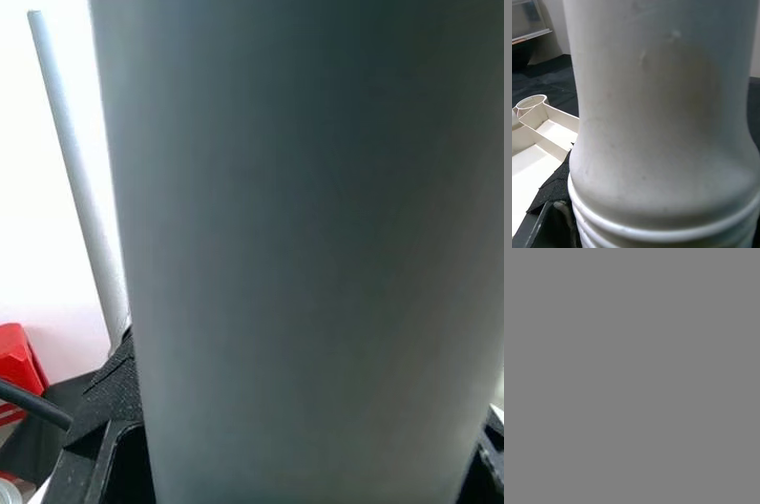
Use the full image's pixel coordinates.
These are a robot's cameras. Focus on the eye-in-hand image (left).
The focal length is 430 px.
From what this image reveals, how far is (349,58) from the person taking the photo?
0.035 metres

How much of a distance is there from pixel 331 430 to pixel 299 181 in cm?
3.1

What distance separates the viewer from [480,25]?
1.40 inches

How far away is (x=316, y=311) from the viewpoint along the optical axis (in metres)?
0.044

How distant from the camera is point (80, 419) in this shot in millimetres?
64

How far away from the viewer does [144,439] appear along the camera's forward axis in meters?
0.063

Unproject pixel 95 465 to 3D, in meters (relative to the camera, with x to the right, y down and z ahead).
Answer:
(-0.022, 0.031, 0.059)

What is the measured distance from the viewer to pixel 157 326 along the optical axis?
2.04 inches

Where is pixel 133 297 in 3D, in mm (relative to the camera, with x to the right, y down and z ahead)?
(-15, 6, 54)

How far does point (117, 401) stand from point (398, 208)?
5.3cm

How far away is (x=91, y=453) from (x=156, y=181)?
43 millimetres

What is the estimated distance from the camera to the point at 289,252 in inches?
1.64

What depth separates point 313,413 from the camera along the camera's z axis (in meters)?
0.050

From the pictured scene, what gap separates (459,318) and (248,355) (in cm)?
2.3

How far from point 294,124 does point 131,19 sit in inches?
0.70

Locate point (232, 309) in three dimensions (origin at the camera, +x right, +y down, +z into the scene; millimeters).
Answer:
(-2, 6, 46)

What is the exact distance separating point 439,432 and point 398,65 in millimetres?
45

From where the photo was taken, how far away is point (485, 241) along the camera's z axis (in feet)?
0.142
